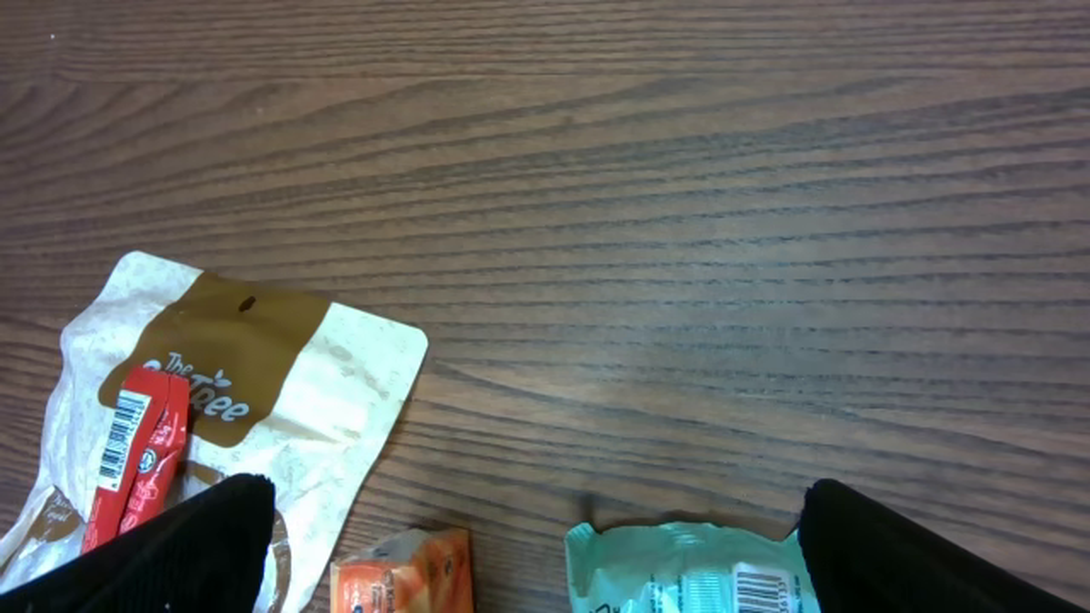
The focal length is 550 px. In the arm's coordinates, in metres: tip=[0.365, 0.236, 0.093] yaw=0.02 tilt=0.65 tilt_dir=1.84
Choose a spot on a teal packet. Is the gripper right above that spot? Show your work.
Teal packet: pixel (678, 567)
Going straight down, the gripper lands at: (593, 460)
Gap right in the image ≈ 0.026 m
Gap up in the image ≈ -0.029 m
Image right, in the arm's axes = (cos(yaw), sin(yaw)) = (cos(0.02), sin(0.02)) = (1.000, 0.020)
Image up, in the arm's axes = (-sin(yaw), cos(yaw)) = (-0.020, 1.000)
Move = gap right · image right + gap up · image up = 0.026 · (1.000, 0.020) + (-0.029) · (-0.020, 1.000) = (0.027, -0.028) m
Target = tip + move = (0.365, 0.236) + (0.027, -0.028) = (0.392, 0.208) m
Distance to move = √(0.027² + (-0.028)²) = 0.039 m
Lined up (within 0.02 m)? 0.039 ≥ 0.02, so no
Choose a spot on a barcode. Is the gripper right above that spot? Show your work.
Barcode: pixel (133, 402)
Going straight down, the gripper lands at: (593, 460)
Gap right in the image ≈ -0.160 m
Gap up in the image ≈ 0.019 m
Image right, in the arm's axes = (cos(yaw), sin(yaw)) = (cos(0.02), sin(0.02)) = (1.000, 0.020)
Image up, in the arm's axes = (-sin(yaw), cos(yaw)) = (-0.020, 1.000)
Move = gap right · image right + gap up · image up = -0.160 · (1.000, 0.020) + 0.019 · (-0.020, 1.000) = (-0.160, 0.016) m
Target = tip + move = (0.365, 0.236) + (-0.160, 0.016) = (0.205, 0.252) m
Distance to move = √((-0.160)² + 0.016²) = 0.161 m
Lined up (within 0.02 m)? 0.161 ≥ 0.02, so no
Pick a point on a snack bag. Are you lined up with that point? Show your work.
Snack bag: pixel (406, 578)
Going straight down, the gripper lands at: (593, 460)
Gap right in the image ≈ -0.047 m
Gap up in the image ≈ -0.028 m
Image right, in the arm's axes = (cos(yaw), sin(yaw)) = (cos(0.02), sin(0.02)) = (1.000, 0.020)
Image up, in the arm's axes = (-sin(yaw), cos(yaw)) = (-0.020, 1.000)
Move = gap right · image right + gap up · image up = -0.047 · (1.000, 0.020) + (-0.028) · (-0.020, 1.000) = (-0.046, -0.029) m
Target = tip + move = (0.365, 0.236) + (-0.046, -0.029) = (0.319, 0.207) m
Distance to move = √((-0.046)² + (-0.029)²) = 0.054 m
Lined up (within 0.02 m)? 0.054 ≥ 0.02, so no
